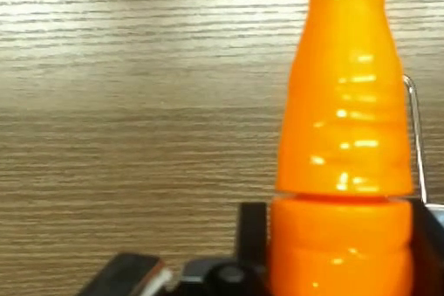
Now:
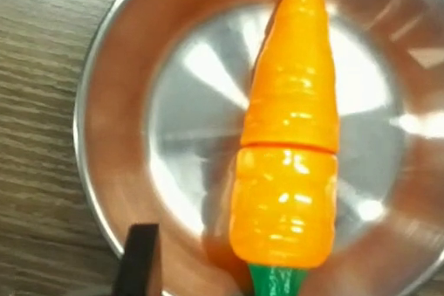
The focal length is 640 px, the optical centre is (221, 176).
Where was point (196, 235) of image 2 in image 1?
out of view
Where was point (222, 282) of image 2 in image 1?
out of view
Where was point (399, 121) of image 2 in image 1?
out of view
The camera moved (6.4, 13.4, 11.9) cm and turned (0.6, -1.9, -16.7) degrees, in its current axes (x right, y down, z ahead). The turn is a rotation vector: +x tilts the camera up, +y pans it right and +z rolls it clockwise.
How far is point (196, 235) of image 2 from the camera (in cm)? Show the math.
Match in image 1: out of view, so can't triangulate
Depth: about 23.1 cm
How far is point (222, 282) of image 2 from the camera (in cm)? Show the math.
Match in image 1: out of view, so can't triangulate
Depth: about 22.4 cm
